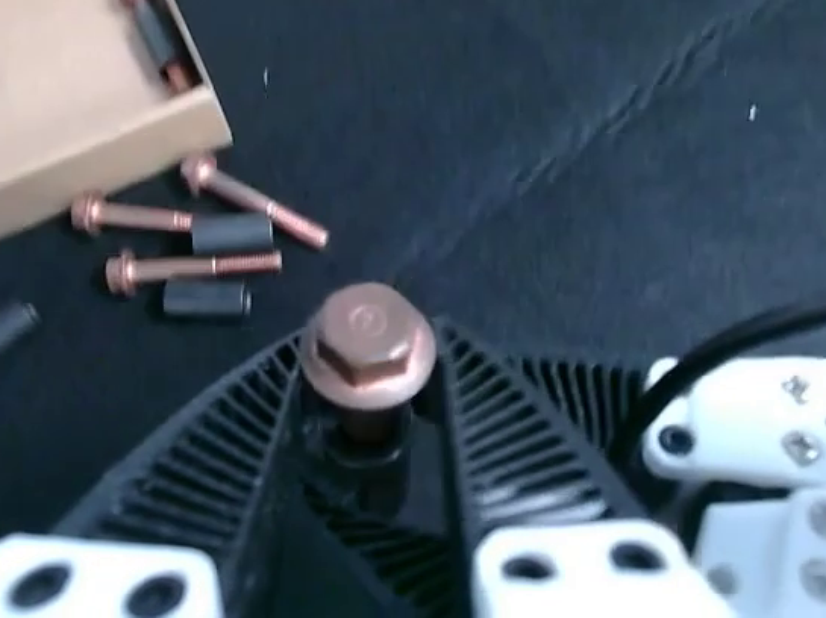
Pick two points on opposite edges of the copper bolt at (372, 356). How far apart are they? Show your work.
True size ≈ 2.1 cm
Edges: (321, 305), (412, 395)
Size in pixels = √((412 - 321)² + (395 - 305)²) = 128 px
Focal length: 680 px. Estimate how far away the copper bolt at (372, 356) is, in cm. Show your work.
Depth = focal length × true size / size in pixels = 680 × 2.1 / 128 = 11.2 cm
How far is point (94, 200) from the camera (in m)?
0.301
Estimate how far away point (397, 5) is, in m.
0.360
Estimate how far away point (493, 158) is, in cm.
32.5
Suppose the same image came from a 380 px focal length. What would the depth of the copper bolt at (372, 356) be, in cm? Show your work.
Depth = focal length × true size / size in pixels = 380 × 2.1 / 128 = 6.2 cm
